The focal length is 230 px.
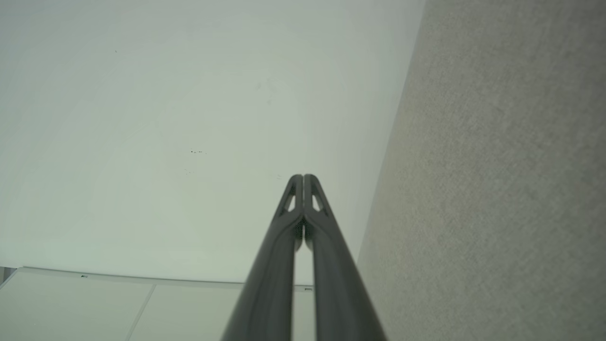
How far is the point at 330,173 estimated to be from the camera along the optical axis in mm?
731

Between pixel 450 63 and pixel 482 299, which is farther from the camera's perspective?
pixel 450 63

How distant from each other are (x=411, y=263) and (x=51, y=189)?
1042mm

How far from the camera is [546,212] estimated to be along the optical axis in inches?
4.92

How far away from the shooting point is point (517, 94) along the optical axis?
0.14m

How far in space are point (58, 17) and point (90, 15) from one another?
86mm

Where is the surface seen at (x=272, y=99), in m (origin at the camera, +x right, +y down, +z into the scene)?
(-0.074, -0.177, 0.598)

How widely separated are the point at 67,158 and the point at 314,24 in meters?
0.80

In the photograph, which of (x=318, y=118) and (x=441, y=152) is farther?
(x=318, y=118)

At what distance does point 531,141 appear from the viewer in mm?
134

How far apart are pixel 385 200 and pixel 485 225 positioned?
0.731 ft

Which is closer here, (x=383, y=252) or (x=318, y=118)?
(x=383, y=252)

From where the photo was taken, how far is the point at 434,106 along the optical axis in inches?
9.29

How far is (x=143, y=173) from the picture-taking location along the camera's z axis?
737 mm

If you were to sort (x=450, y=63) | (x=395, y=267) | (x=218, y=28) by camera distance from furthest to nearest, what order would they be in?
(x=218, y=28) > (x=395, y=267) > (x=450, y=63)

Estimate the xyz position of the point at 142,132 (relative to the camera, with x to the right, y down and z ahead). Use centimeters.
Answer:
(-46.2, -10.1, 65.9)

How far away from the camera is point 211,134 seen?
66.0 centimetres

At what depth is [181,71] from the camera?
563 millimetres

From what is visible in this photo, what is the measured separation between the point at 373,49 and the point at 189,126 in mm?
521

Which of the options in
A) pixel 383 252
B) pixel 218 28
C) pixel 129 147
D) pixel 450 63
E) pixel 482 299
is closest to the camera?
pixel 482 299

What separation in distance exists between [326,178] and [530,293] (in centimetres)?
60.9

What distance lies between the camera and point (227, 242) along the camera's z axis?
2.709ft

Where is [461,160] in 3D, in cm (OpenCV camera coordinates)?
(13.7, -0.6, 19.4)
